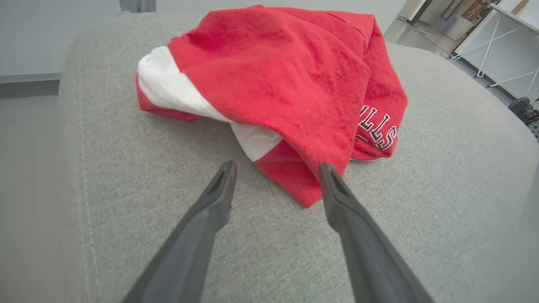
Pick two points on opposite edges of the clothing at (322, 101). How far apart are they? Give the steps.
True span ≈ 19.9 cm
Edge pixels: (197, 26), (395, 145)
Apparent span = √((395 - 197)² + (145 - 26)²) = 231 px
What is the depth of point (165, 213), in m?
0.135
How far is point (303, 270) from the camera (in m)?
0.134
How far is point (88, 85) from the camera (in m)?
0.190
